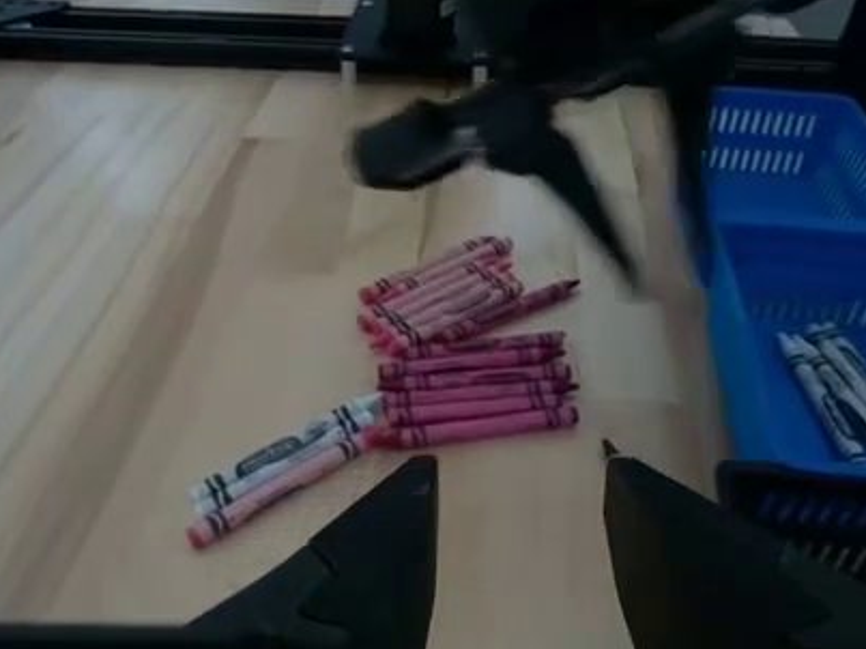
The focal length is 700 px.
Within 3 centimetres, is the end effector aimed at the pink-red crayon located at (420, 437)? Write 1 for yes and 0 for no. 0
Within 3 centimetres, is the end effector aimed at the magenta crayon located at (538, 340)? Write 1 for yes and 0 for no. 0
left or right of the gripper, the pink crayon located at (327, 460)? I'd say left.
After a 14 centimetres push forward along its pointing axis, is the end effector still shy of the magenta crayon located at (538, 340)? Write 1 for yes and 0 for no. 1
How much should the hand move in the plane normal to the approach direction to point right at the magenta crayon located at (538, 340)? You'd move 2.5 centimetres right and 4.8 centimetres down.
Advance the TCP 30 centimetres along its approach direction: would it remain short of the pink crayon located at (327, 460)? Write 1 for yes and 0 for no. 0
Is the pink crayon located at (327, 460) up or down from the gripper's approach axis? You'd move down.
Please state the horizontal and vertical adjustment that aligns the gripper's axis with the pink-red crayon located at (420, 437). Go 3.0 centimetres left and 7.5 centimetres down.
